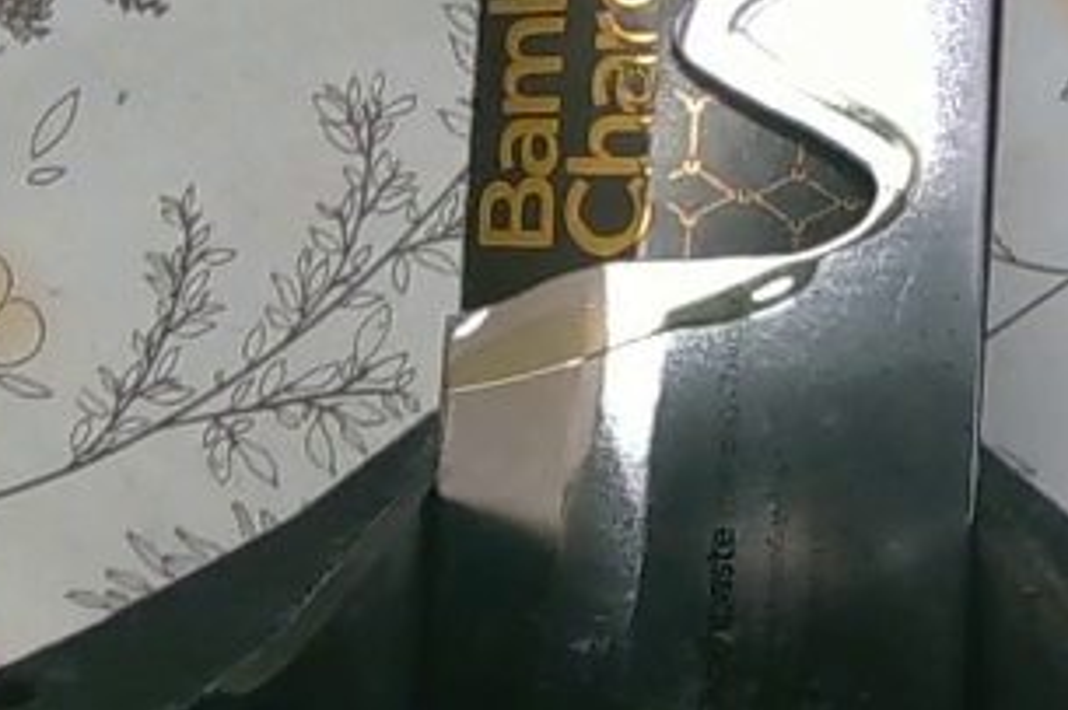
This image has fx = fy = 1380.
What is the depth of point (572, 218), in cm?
11.9
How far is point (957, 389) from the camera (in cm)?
11.6
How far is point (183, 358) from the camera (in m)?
0.160
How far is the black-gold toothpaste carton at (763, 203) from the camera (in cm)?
12.1
